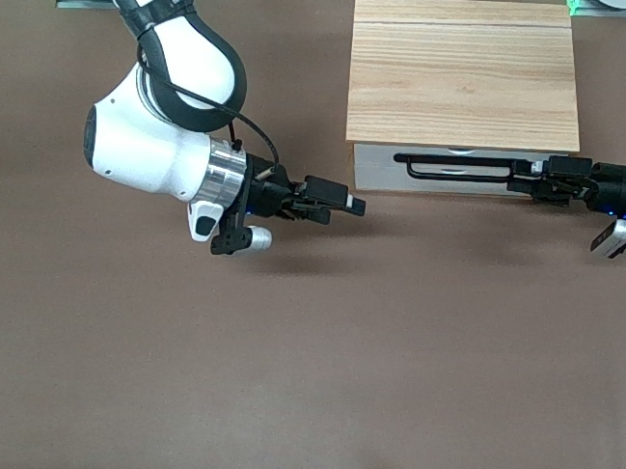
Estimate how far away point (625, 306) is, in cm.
106.5
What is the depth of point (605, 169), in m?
0.908
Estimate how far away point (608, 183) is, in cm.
90.0
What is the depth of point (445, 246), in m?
1.103
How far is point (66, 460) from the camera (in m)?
0.988
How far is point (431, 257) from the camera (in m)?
1.098
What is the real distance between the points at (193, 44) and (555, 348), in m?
0.751
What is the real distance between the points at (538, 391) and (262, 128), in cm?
66.9
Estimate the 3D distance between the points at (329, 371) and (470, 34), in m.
0.587
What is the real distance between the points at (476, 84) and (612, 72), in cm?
40.4
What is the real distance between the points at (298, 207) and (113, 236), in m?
0.452
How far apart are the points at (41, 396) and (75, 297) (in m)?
0.166
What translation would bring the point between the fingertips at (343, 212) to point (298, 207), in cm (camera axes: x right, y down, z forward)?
-5.8, -0.5, -6.9
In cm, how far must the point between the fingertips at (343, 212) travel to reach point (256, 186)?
16.0
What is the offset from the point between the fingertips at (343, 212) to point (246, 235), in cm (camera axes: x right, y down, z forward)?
-11.3, 2.9, -15.2
